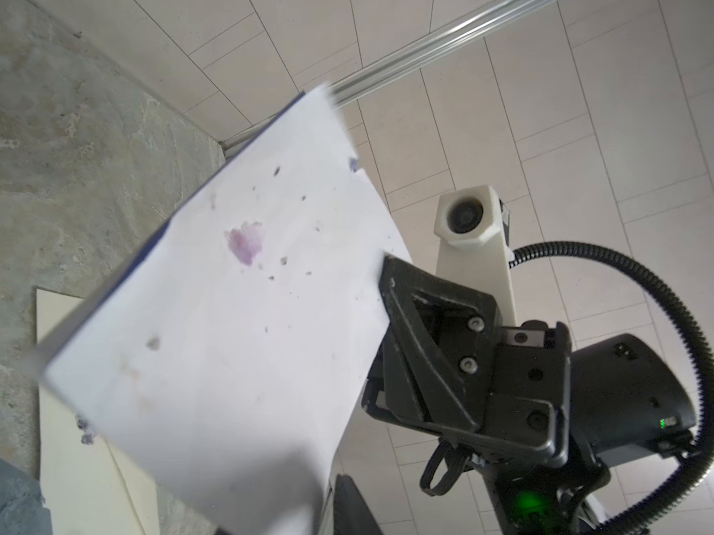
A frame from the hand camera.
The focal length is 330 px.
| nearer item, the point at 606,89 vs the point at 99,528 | point at 99,528 |
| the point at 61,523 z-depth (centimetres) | 19.7 |
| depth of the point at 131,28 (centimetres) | 42.5 |
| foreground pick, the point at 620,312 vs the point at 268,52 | point at 268,52 |
